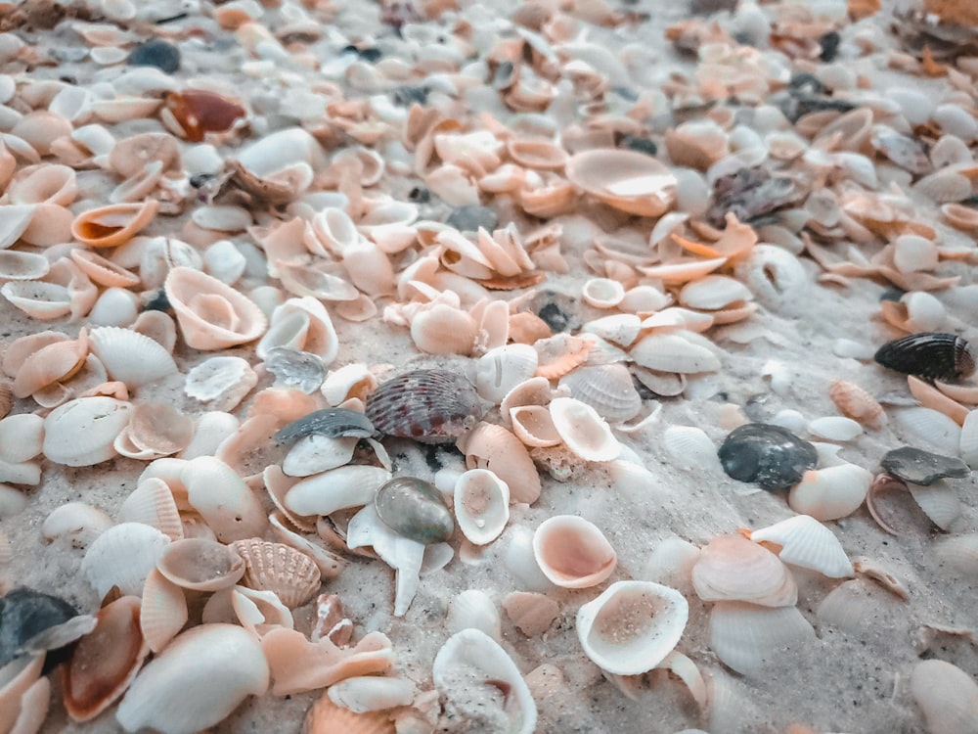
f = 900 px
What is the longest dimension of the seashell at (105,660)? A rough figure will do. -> About 1 inch.
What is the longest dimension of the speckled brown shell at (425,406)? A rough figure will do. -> About 1 inch.
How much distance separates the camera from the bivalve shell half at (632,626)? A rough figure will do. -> About 7 inches.
